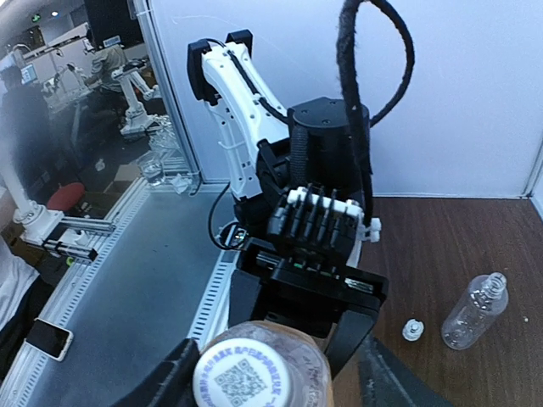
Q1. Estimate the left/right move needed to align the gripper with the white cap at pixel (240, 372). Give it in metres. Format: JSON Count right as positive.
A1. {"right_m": -0.012}

